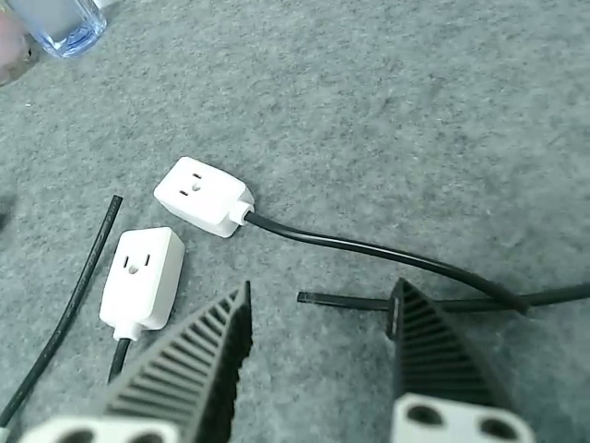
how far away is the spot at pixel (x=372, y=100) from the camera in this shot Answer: It's roughly 250 mm from the lens.
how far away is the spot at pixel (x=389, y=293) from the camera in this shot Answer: It's roughly 190 mm from the lens.
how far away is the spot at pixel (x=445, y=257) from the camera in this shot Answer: It's roughly 191 mm from the lens.
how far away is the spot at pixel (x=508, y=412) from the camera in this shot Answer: It's roughly 78 mm from the lens.
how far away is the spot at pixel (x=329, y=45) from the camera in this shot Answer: It's roughly 284 mm from the lens.
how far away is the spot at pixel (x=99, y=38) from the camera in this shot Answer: It's roughly 368 mm from the lens.
